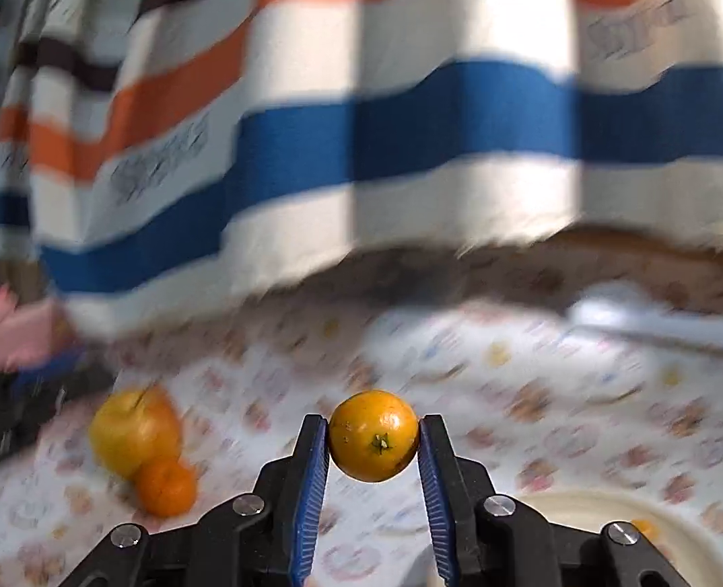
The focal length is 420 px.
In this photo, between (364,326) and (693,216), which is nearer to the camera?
(693,216)

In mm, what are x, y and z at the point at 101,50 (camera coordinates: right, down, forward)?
(-361, -344, 418)

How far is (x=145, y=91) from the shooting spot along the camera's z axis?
326 mm

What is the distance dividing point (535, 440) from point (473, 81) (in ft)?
0.840

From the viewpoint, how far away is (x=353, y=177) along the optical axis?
270 mm

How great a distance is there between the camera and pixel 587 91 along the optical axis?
260 mm

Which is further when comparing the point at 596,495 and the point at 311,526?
the point at 596,495

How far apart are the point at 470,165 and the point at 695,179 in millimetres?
148

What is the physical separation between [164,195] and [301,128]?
0.589 ft

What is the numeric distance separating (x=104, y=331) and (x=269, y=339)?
0.179 m

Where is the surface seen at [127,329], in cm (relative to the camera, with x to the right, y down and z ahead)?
(-22.8, 3.1, 35.5)

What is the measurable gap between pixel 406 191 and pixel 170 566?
25.2 centimetres

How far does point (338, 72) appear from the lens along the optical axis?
0.249 meters

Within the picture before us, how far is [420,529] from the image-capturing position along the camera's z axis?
0.263 metres

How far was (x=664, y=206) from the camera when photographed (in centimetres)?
23.1

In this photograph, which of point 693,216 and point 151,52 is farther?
point 151,52

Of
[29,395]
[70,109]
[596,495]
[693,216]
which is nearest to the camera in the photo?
[29,395]

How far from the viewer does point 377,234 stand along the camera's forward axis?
0.281 metres

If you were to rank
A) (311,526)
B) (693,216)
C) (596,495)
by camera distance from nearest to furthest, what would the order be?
(311,526) < (693,216) < (596,495)

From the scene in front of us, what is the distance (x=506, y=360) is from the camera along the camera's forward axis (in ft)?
0.903

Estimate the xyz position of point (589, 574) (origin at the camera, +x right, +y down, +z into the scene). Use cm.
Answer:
(4.5, 5.4, 5.8)

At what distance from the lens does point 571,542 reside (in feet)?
0.209

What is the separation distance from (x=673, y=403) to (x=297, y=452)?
0.278 meters
